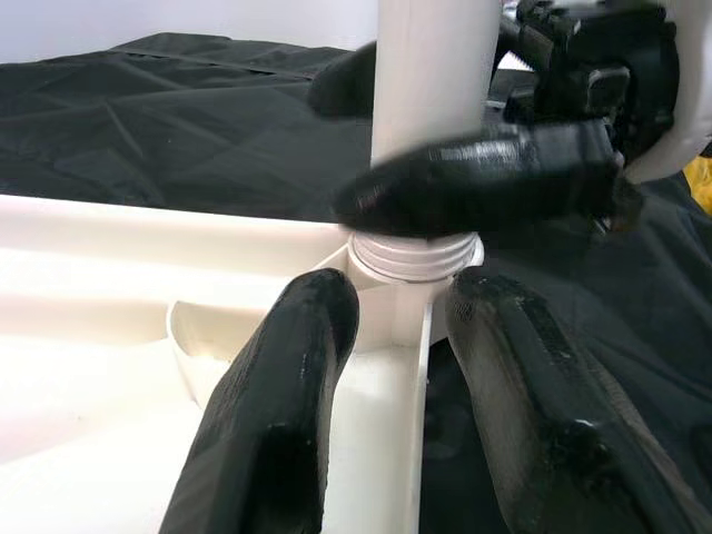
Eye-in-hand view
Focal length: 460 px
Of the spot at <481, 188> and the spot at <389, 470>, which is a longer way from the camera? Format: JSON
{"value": "spot at <389, 470>"}
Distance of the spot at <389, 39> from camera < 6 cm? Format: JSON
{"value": false}
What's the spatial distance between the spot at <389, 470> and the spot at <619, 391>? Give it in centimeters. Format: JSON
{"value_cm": 10.6}
